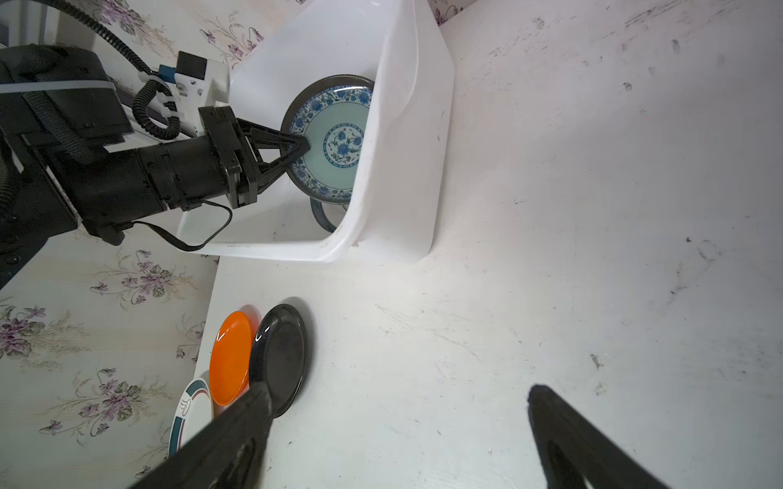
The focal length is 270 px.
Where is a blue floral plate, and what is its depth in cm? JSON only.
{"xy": [327, 113], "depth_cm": 35.2}
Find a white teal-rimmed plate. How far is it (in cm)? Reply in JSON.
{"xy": [194, 408], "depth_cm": 56.1}
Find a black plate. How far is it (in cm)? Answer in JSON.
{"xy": [278, 353], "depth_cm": 43.5}
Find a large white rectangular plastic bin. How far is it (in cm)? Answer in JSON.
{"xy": [411, 73], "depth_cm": 24.0}
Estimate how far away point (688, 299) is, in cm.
18.7
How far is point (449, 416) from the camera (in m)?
0.262
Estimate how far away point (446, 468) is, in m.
0.251
